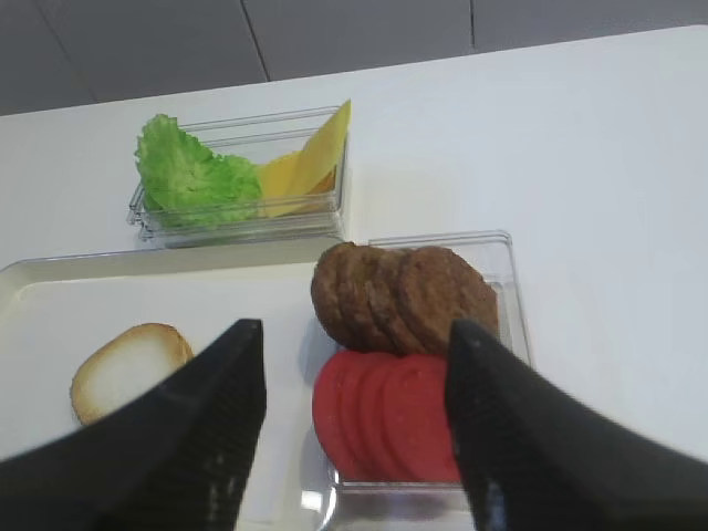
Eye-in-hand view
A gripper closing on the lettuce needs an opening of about 4.6 in.
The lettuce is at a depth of 21.2 in.
